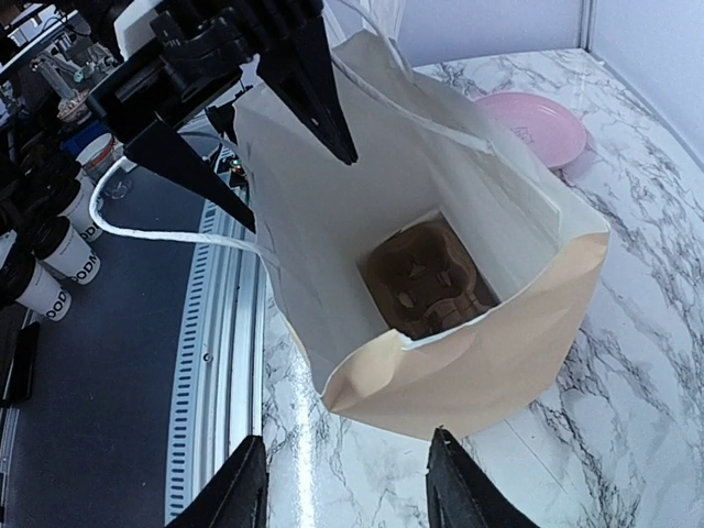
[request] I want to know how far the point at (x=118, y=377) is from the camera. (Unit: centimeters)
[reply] Its depth is about 45.5 centimeters.
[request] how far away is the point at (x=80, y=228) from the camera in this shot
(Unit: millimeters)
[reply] It's roughly 613 millimeters from the lens.
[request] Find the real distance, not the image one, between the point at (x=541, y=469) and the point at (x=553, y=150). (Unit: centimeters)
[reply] I'd say 43.1 centimeters.
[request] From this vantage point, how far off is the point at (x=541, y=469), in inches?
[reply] I'd estimate 11.1 inches.
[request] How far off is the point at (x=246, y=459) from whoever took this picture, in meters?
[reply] Roughly 0.078 meters.
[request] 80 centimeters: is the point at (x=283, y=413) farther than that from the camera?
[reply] nope
